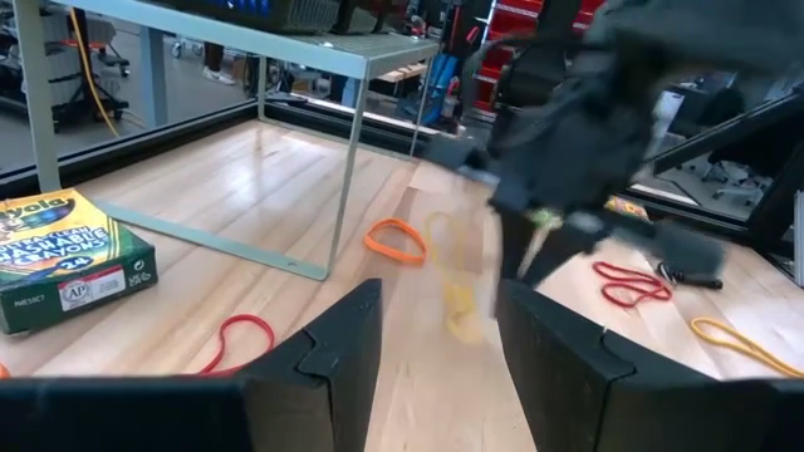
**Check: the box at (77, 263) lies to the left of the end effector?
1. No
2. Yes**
2

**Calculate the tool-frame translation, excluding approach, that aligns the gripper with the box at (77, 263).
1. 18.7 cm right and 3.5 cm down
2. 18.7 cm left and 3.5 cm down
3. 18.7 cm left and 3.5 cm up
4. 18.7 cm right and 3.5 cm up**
2

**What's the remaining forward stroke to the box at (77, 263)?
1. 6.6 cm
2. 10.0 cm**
2

